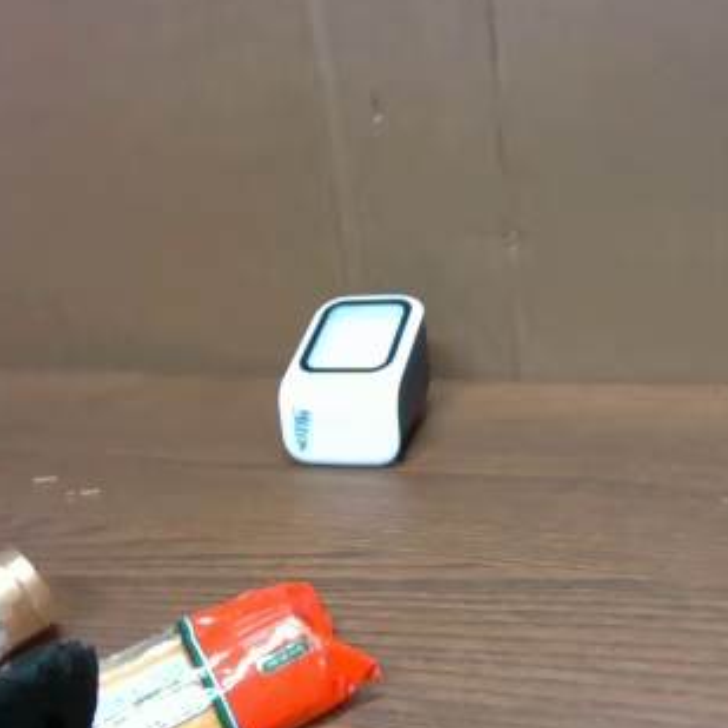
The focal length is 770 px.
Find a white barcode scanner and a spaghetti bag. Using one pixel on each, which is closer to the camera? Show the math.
White barcode scanner: pixel (356, 373), depth ~ 53.8 cm
Spaghetti bag: pixel (232, 679), depth ~ 31.7 cm
Comparison: 31.7 < 53.8
Closer: spaghetti bag
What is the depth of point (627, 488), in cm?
48.1
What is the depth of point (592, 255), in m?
0.598
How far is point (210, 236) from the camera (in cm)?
70.7
